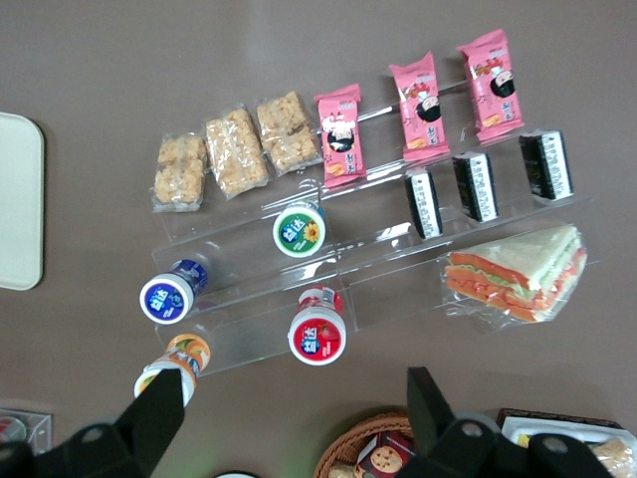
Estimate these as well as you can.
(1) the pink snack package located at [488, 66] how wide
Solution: 5.1cm
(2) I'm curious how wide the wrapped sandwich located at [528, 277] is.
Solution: 13.3cm
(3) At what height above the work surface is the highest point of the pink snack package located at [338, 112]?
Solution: 6.6cm
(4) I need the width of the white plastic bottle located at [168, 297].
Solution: 5.0cm
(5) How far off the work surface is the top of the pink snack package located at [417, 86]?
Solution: 6.7cm
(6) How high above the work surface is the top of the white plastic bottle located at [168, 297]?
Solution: 17.0cm
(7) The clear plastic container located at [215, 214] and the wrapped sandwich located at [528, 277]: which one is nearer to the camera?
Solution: the wrapped sandwich
